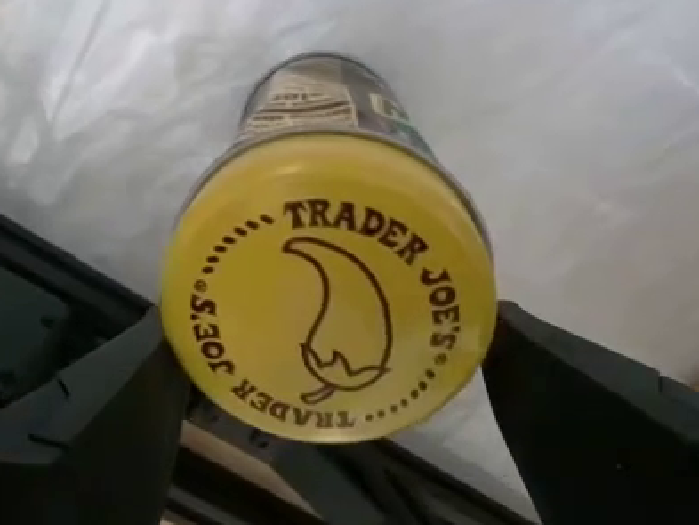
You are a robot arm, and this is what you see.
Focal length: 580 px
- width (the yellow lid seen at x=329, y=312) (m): 0.046
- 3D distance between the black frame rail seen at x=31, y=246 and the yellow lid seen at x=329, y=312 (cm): 14.6
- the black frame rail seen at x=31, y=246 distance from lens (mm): 195
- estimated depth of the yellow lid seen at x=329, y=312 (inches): 3.2
